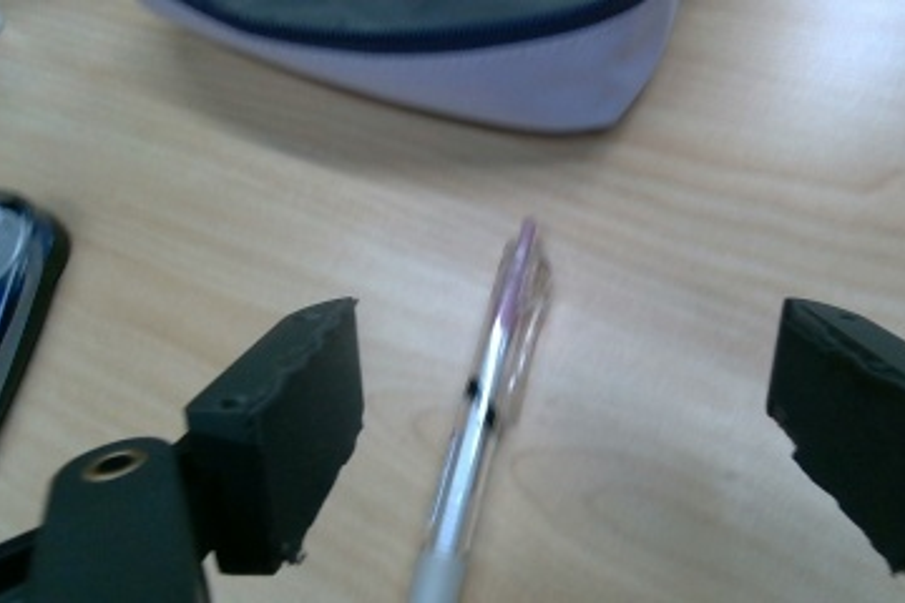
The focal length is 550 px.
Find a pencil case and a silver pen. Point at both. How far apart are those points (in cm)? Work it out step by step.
Pencil case: pixel (536, 66), depth ≈ 15.5 cm
Silver pen: pixel (514, 315), depth ≈ 16.1 cm
Difference in the image plane ≈ 7.1 cm
Depth difference = 16.1 − 15.5 = 0.6 cm
Straight-line distance = √(difference in the image plane² + depth difference²) = √(7.1² + 0.6²) = 7.1 cm
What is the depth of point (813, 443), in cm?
8.5
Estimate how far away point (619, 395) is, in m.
0.147
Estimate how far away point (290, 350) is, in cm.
7.9
